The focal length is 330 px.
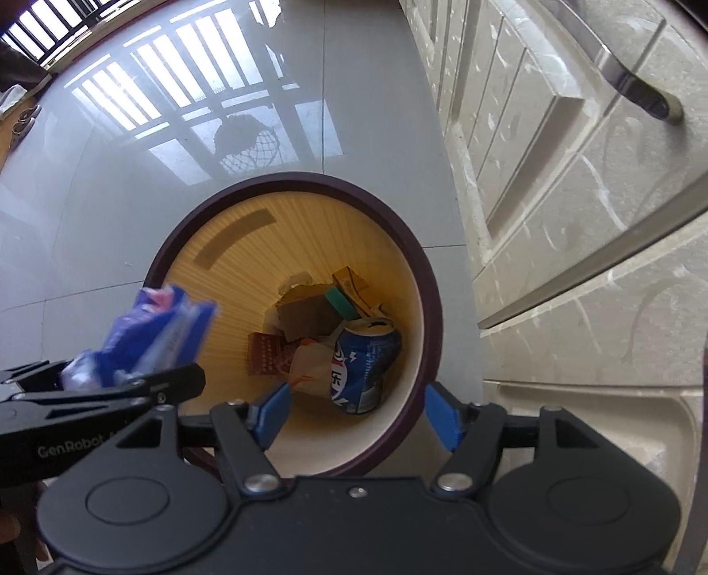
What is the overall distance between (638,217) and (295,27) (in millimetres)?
978

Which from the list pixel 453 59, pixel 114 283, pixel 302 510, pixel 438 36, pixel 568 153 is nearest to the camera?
pixel 302 510

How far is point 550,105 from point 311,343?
362mm

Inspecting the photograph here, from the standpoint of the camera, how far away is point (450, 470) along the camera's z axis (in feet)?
0.200

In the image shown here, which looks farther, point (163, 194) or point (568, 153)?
point (163, 194)

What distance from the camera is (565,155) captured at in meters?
0.149

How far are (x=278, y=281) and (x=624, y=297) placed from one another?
0.383 meters

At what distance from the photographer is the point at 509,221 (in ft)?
0.844

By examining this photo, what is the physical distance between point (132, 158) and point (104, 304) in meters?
0.380

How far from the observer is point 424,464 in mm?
437

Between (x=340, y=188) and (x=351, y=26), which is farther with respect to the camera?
(x=351, y=26)

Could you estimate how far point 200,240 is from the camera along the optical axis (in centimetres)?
26.9

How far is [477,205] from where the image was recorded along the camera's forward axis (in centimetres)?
35.1

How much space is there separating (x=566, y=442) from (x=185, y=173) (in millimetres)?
742

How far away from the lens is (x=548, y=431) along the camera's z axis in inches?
2.91

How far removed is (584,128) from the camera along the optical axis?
0.403 feet

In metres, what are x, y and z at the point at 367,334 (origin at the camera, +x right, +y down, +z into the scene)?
(0.005, 0.026, 0.323)

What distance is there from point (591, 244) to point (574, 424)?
0.111 metres

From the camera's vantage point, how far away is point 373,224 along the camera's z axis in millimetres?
248

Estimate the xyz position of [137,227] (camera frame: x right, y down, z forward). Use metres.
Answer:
(-0.481, -0.171, 0.572)

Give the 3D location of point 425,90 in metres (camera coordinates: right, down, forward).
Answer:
(0.130, -0.447, 0.562)

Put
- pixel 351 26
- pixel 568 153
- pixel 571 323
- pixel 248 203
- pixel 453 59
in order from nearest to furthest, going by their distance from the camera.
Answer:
pixel 568 153 → pixel 571 323 → pixel 248 203 → pixel 453 59 → pixel 351 26

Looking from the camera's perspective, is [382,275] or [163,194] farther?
[163,194]
